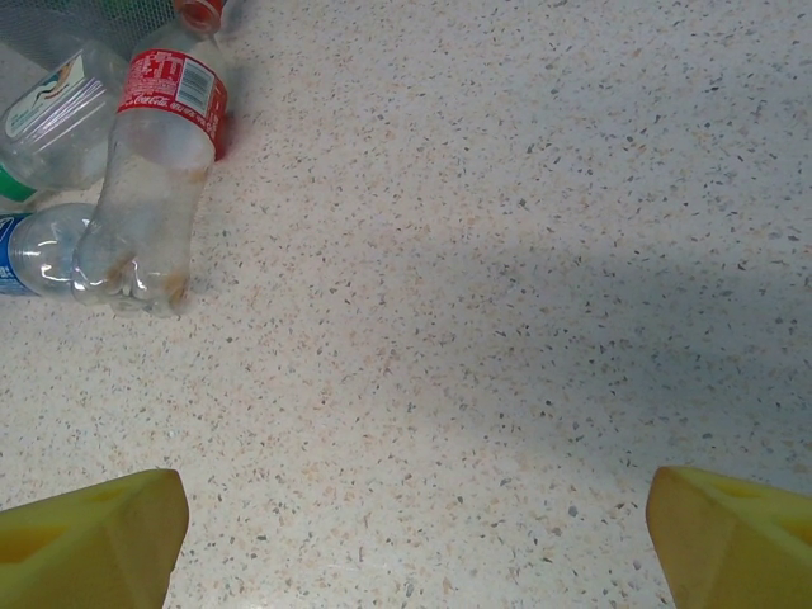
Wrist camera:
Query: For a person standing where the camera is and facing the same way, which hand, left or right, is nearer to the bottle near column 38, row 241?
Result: left
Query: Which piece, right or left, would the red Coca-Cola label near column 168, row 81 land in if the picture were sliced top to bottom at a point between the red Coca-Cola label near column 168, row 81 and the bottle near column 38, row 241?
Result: right
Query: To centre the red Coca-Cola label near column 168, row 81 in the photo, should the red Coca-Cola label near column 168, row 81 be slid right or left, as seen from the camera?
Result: right
